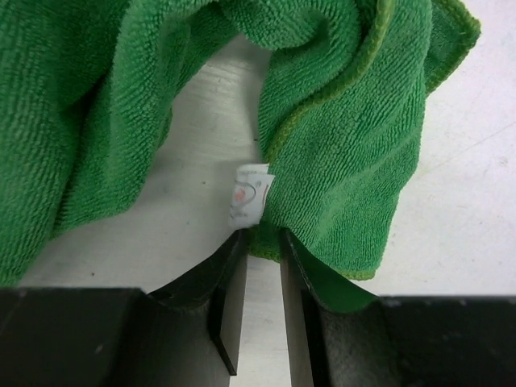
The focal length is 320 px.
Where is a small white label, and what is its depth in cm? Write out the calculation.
Pixel: (253, 181)
Edge pixels: (233, 193), (265, 198)
Size in pixels = √((265 − 233)² + (198 − 193)²) = 32 px
Real size ≈ 1.5 cm
Distance = focal length × real size ÷ size in pixels = 320 × 1.5 ÷ 32 = 15.0 cm
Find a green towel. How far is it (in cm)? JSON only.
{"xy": [93, 70], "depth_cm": 7.8}
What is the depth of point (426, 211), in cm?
18.2
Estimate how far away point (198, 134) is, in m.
0.130
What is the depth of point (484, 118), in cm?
17.2
